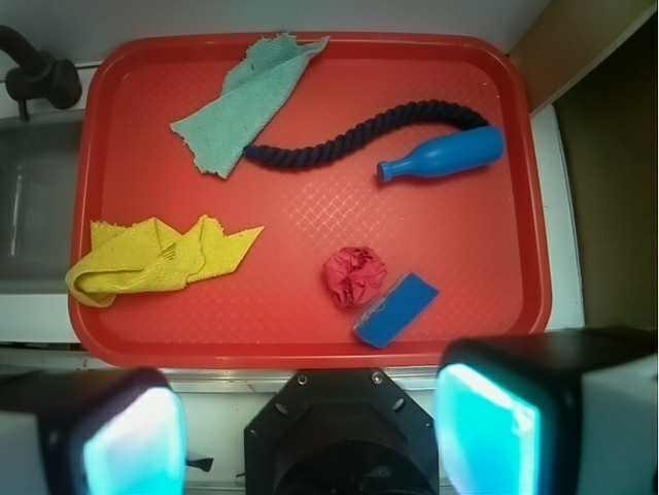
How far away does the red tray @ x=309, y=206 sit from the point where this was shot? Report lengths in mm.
About 300 millimetres.

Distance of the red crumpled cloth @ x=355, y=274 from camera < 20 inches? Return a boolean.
True

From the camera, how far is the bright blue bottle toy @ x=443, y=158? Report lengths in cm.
Close to 28.3 centimetres.

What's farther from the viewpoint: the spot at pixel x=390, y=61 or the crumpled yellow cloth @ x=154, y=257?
My answer is the spot at pixel x=390, y=61.

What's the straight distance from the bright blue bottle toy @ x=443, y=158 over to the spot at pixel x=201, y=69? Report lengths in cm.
About 23.6 centimetres.

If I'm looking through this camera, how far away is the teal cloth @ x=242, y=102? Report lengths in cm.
The teal cloth @ x=242, y=102 sits about 30.2 centimetres away.

